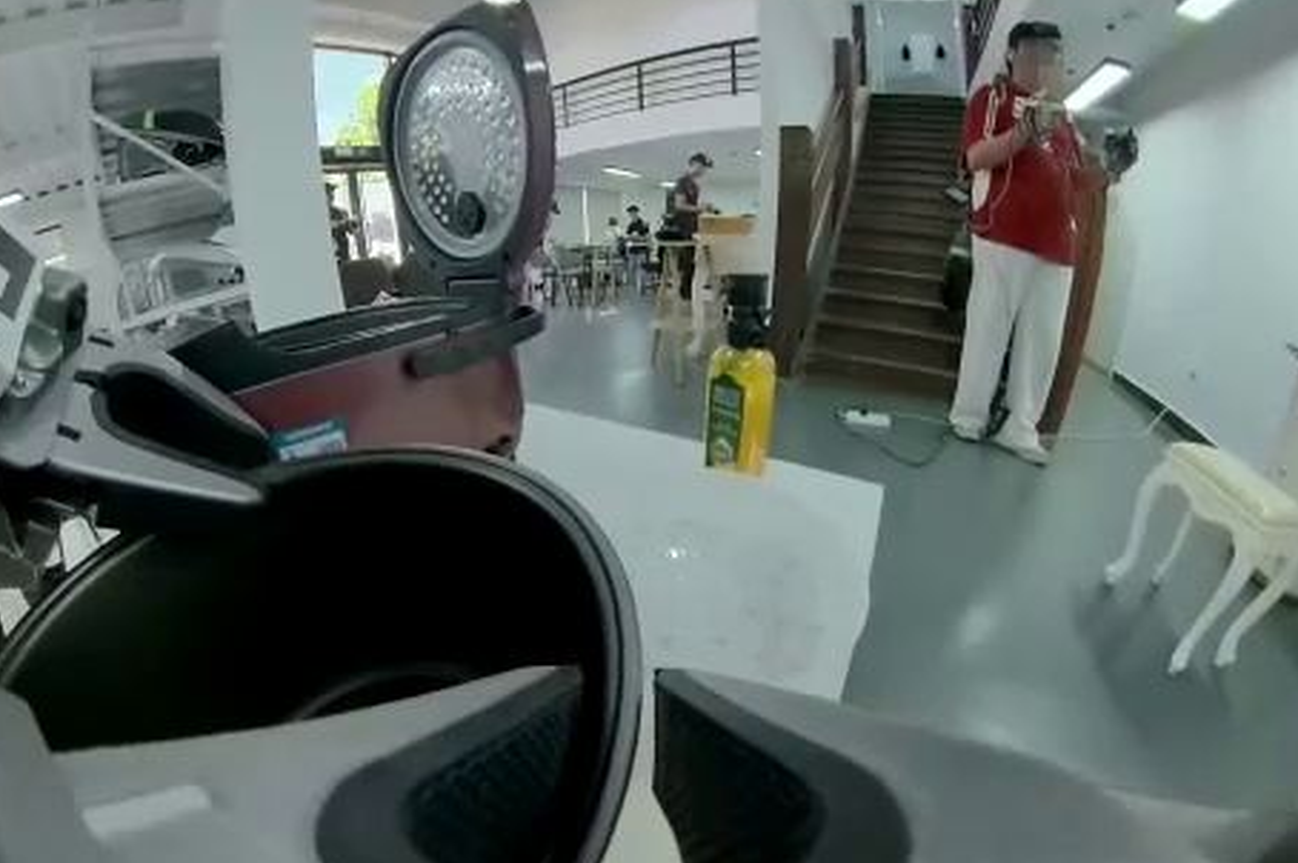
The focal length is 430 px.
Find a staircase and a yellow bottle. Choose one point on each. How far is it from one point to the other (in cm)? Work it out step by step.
Staircase: at (882, 330), depth: about 219.0 cm
Yellow bottle: at (741, 381), depth: about 33.9 cm
Gap across the image: about 158.0 cm
Depth gap = 219.0 - 33.9 = 185.1 cm
Distance = sqrt(gap across the image^2 + depth gap^2) = sqrt(158.0^2 + 185.1^2) = 243.4 cm
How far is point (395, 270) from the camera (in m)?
2.924
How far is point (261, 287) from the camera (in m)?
1.046
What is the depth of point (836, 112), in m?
2.565
